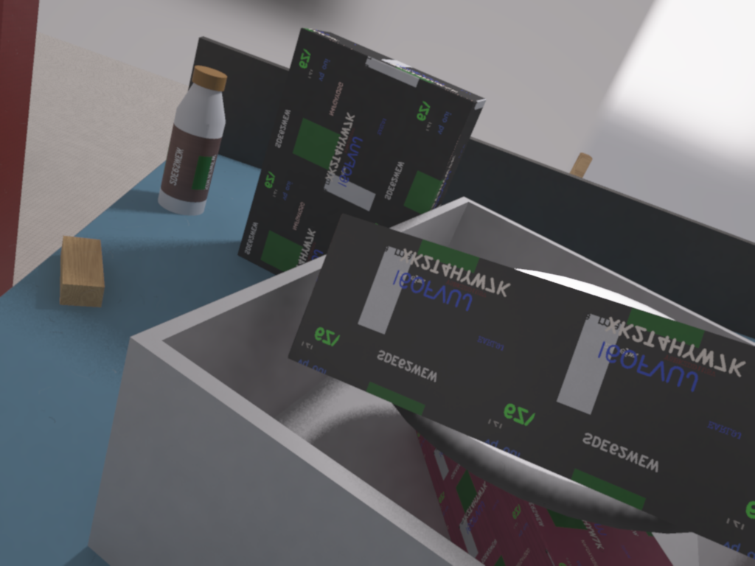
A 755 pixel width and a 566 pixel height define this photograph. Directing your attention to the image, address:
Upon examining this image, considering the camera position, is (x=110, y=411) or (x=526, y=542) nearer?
(x=526, y=542)

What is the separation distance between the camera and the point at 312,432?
0.382 metres

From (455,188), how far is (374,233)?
565mm

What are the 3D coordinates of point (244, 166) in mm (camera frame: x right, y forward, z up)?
(-176, 778, 154)

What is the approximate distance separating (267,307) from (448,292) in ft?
0.310

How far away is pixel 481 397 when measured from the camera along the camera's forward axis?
9.35 inches

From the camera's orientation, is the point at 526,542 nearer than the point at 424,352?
No

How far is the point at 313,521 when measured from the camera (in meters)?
0.201

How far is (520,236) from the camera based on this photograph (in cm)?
54.1

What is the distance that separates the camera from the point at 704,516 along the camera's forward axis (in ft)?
0.685

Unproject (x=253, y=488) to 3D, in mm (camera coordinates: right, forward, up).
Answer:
(-45, 211, -74)

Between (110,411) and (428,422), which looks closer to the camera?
(428,422)

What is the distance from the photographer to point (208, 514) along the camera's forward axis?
0.740ft

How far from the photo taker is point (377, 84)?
1.521 feet

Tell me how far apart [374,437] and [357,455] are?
0.077 ft

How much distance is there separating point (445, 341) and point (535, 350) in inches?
1.43

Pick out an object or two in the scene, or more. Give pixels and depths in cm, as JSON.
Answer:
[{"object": "block", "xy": [81, 272], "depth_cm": 41.9}]

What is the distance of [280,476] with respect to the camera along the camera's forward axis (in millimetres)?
203
